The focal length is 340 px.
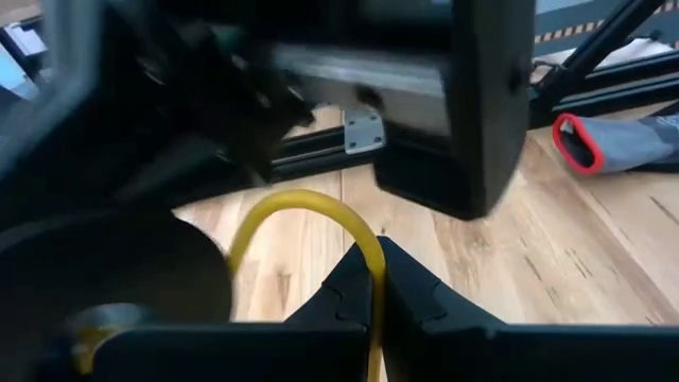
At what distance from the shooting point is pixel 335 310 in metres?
0.061

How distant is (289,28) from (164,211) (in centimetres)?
5.6

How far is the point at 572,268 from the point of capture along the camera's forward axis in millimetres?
259

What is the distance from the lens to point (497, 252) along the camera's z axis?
288 mm

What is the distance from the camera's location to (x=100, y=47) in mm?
66

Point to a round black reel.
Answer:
(106, 264)

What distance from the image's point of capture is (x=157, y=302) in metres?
0.084

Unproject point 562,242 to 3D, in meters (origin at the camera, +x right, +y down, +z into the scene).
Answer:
(0.180, 0.039, 0.278)

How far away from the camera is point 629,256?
256mm

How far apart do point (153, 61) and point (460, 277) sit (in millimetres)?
266

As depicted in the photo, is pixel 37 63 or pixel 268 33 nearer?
pixel 268 33

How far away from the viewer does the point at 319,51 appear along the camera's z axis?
0.063 m

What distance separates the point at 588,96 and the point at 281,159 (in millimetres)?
373

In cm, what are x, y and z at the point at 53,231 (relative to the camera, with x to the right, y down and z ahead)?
(-6.3, 0.8, 7.4)

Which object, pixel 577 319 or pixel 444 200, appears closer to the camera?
pixel 444 200

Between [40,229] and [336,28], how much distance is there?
0.076 meters

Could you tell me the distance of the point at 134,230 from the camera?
0.083m

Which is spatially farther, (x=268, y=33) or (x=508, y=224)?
(x=508, y=224)
